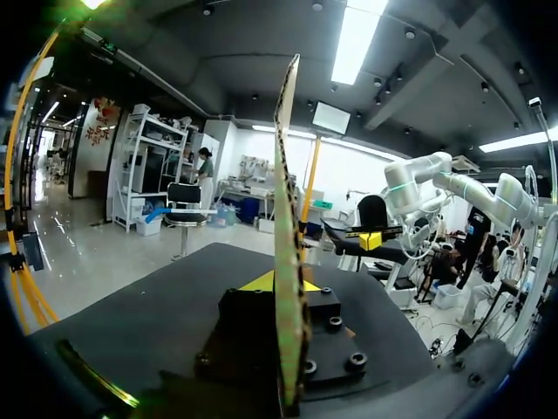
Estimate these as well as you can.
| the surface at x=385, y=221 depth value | 0.37 meters |
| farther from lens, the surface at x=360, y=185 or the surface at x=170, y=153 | the surface at x=360, y=185 |
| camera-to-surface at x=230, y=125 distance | 4.60 meters |
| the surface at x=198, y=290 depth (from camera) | 0.37 meters |
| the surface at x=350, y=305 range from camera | 0.42 meters |
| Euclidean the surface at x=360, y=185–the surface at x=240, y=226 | 3.21 meters |
